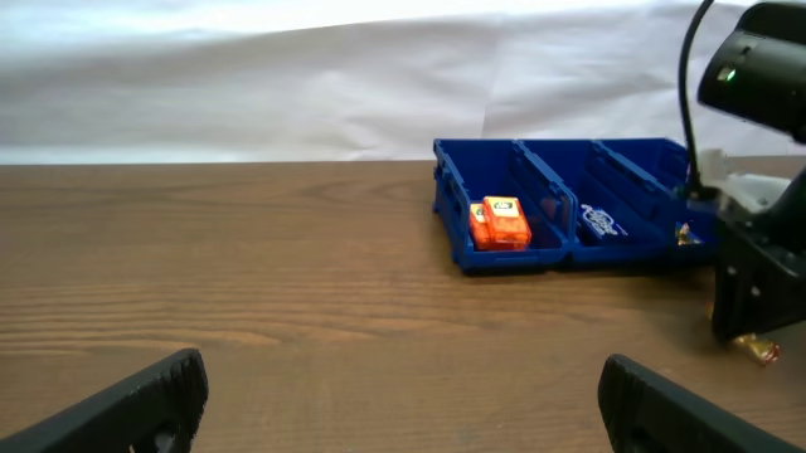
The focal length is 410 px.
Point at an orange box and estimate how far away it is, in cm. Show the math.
Pixel: (508, 225)
Edge pixels: (488, 227), (524, 217)
Apparent span = sqrt((524 - 488)**2 + (227 - 217)**2) = 37 px
True span ~ 3.7 cm
Distance = focal length * true span / apparent span = 410 * 3.7 / 37 = 41.0 cm
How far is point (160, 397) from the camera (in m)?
0.083
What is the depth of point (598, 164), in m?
0.464
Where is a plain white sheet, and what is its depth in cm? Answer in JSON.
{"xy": [146, 81], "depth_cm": 52.7}
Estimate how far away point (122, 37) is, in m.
0.500
